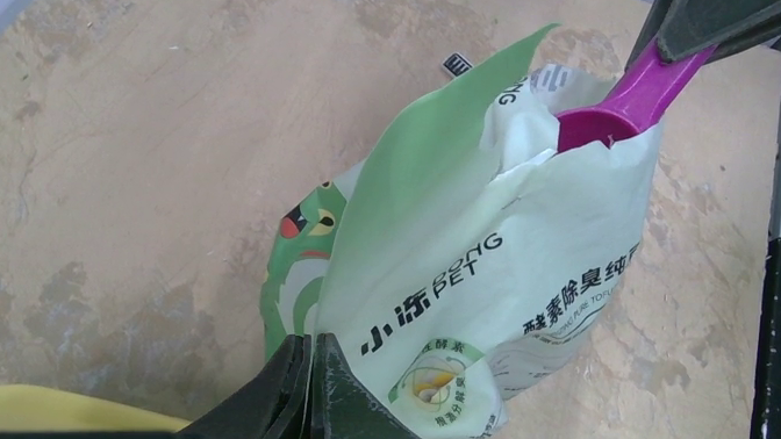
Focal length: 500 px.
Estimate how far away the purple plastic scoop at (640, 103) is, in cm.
21.6
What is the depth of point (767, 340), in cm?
40.0
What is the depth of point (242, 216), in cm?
39.9
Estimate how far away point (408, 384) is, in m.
0.189
